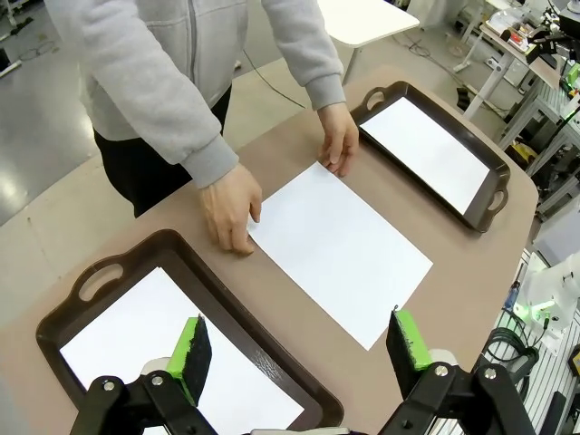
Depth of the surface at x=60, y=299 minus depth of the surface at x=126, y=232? About -81 millimeters.
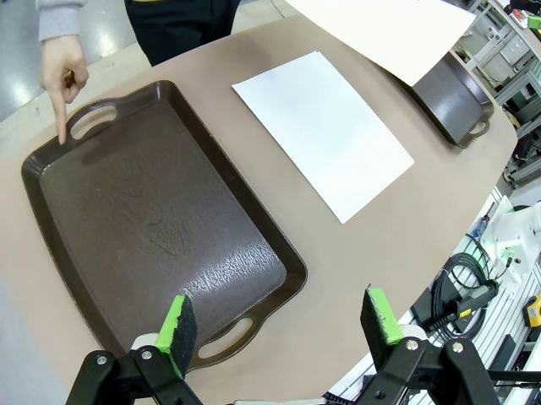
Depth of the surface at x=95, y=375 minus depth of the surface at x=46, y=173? About -307 millimeters.
